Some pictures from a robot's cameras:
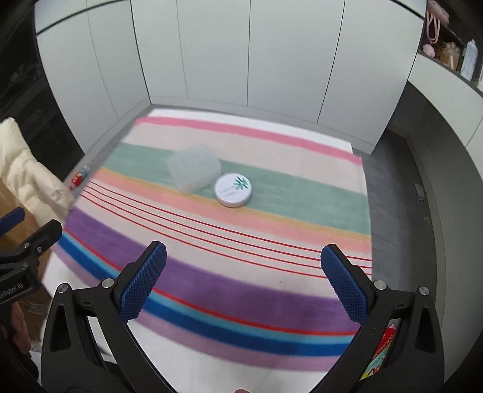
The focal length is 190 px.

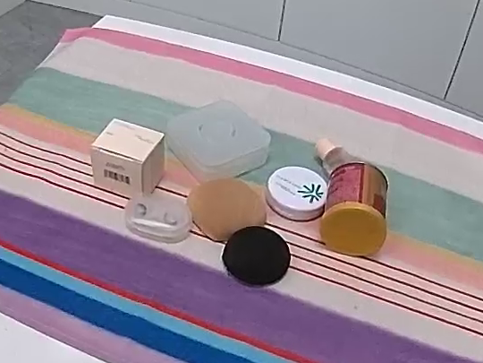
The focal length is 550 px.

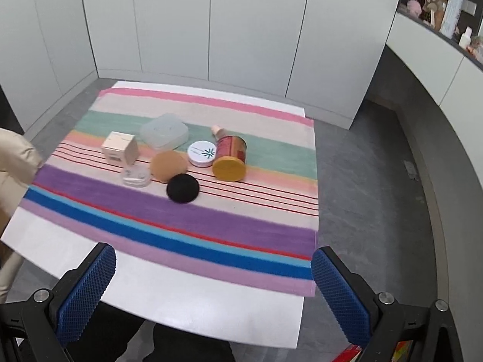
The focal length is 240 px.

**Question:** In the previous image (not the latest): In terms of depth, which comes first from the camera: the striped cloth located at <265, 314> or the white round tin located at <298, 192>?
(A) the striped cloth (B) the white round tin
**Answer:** (A)

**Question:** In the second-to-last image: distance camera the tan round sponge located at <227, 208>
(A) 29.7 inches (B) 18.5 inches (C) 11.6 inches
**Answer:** (B)

